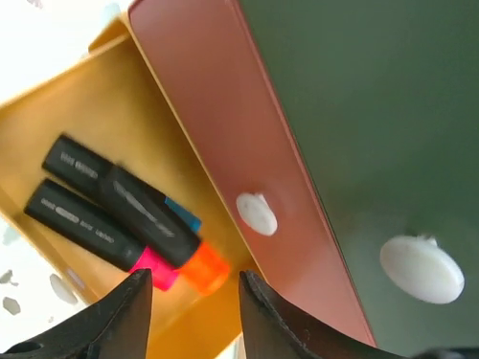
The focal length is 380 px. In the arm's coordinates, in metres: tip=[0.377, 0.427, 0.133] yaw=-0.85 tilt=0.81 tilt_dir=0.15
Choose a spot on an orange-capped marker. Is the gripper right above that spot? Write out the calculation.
Orange-capped marker: at (161, 222)
Going straight down, the gripper lands at: (117, 232)
Gap right in the picture ~ 0.023 m
Gap up in the picture ~ 0.006 m
Picture right, in the arm's axes = (cos(yaw), sin(yaw)) = (cos(-0.85), sin(-0.85)) = (0.660, -0.751)
Picture up, in the arm's axes = (-sin(yaw), cos(yaw)) = (0.751, 0.660)
Move = gap right * picture right + gap up * picture up = 0.023 * (0.660, -0.751) + 0.006 * (0.751, 0.660) = (0.020, -0.013) m
Target = tip + move = (0.377, 0.427) + (0.020, -0.013) = (0.397, 0.414) m
Length of the move = sqrt(0.020**2 + (-0.013)**2) = 0.024 m
Lined up (within 0.02 m)? 0.024 >= 0.02, so no
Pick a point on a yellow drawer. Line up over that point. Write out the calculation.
Yellow drawer: at (103, 122)
Going straight down, the gripper lands at: (117, 232)
Gap right in the picture ~ -0.001 m
Gap up in the picture ~ 0.067 m
Picture right, in the arm's axes = (cos(yaw), sin(yaw)) = (cos(-0.85), sin(-0.85)) = (0.660, -0.751)
Picture up, in the arm's axes = (-sin(yaw), cos(yaw)) = (0.751, 0.660)
Move = gap right * picture right + gap up * picture up = -0.001 * (0.660, -0.751) + 0.067 * (0.751, 0.660) = (0.050, 0.045) m
Target = tip + move = (0.377, 0.427) + (0.050, 0.045) = (0.427, 0.472) m
Length of the move = sqrt(0.050**2 + 0.045**2) = 0.067 m
Lined up already (within 0.02 m)? 0.067 >= 0.02, so no
